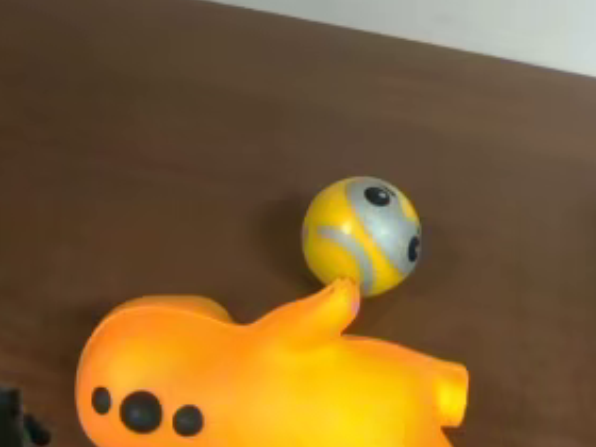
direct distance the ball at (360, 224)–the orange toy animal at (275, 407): 10.8 centimeters
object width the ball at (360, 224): 5.4 centimeters
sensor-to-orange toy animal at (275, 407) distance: 21.4 centimeters
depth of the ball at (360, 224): 30.7 centimeters
